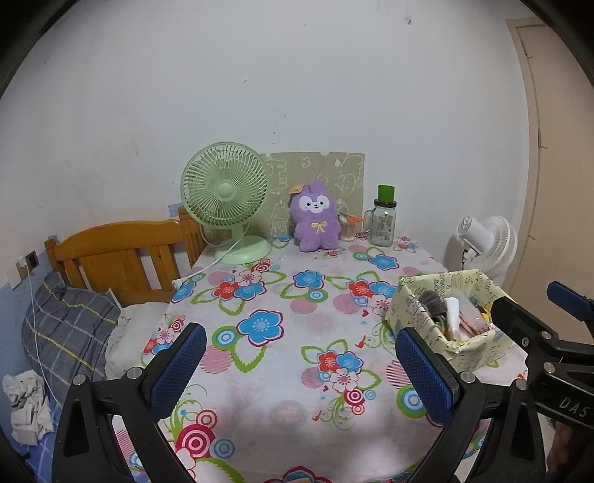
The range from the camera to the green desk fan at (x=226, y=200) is 49.4cm.
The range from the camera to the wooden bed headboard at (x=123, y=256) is 70.8cm.
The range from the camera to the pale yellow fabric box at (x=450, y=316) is 28.4cm.
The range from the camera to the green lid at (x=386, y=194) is 62.6cm.
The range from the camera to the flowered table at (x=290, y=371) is 30.7cm.
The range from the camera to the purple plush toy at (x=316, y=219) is 65.2cm.
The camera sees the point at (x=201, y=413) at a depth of 23.4cm.
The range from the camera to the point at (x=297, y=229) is 66.9cm.
